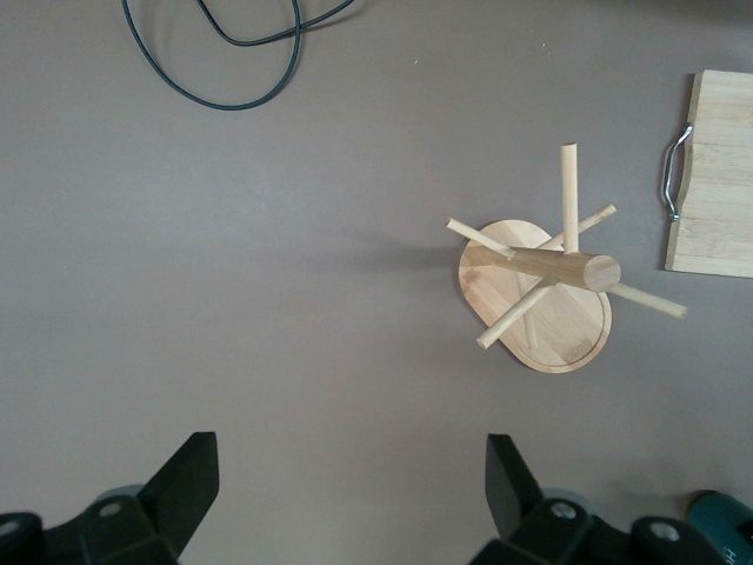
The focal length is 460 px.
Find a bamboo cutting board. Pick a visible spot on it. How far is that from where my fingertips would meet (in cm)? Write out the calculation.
Where the fingertips would meet: pixel (351, 460), depth ≈ 16.4 cm
Bamboo cutting board: pixel (712, 232), depth ≈ 55.8 cm
Forward = object depth - fingertip depth = 55.8 - 16.4 = 39.4 cm
Right of the fingertips ≈ 42.0 cm
Down from the fingertips ≈ -13.0 cm
Total distance = √(forward² + right² + down²) = √(39.4² + 42.0² + (-13.0)²) = 59.0 cm
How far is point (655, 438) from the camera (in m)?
0.604
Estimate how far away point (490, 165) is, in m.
0.567
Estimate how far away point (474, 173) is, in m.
0.568
